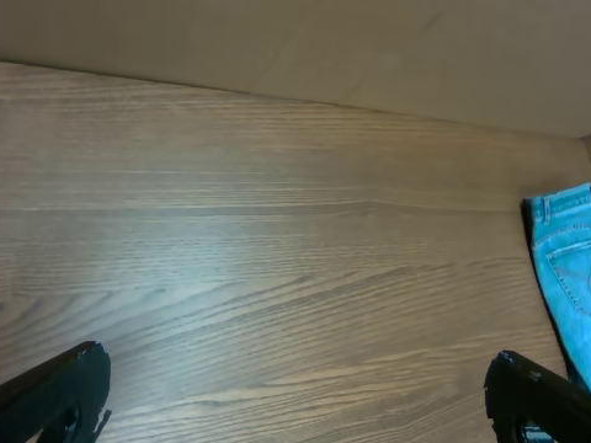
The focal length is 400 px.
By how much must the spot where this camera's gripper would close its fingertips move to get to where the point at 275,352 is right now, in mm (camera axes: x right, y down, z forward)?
(-25, 125, 390)

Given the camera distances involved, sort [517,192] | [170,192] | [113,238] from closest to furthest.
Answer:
[113,238]
[170,192]
[517,192]

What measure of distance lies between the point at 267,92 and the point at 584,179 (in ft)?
2.55

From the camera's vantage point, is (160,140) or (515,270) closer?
(160,140)

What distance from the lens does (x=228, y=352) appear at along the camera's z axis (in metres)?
0.46

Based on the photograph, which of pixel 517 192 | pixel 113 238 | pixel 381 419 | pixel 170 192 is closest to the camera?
pixel 113 238

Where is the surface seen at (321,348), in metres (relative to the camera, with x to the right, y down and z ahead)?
(0.034, 0.164, 0.512)

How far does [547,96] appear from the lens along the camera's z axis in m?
0.67

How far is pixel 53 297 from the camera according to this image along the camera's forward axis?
39.9cm

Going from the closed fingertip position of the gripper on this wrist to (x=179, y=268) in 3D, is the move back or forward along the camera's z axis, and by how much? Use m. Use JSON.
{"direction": "forward", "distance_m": 0.364}

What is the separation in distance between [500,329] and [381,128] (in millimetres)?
391

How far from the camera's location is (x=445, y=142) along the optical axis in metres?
0.71

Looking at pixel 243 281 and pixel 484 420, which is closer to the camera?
pixel 243 281

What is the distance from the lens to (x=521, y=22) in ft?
1.50

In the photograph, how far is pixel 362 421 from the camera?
51.3cm

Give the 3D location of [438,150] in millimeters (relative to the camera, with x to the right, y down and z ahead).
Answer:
(254, -125, 703)

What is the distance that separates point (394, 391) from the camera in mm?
545

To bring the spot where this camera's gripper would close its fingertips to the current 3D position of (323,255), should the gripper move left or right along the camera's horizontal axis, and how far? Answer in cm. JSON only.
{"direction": "right", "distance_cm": 3.8}

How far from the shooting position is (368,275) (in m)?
0.57

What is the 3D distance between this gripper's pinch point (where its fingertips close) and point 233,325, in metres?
0.39

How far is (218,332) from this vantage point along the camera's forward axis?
1.514ft

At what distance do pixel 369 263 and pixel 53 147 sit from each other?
0.42 meters

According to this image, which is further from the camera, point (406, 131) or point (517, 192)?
point (517, 192)

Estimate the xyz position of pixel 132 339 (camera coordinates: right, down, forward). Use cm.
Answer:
(-17.2, 12.4, 42.1)

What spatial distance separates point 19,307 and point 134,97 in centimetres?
26.4

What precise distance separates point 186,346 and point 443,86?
50.5 centimetres

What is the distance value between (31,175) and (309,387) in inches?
15.55
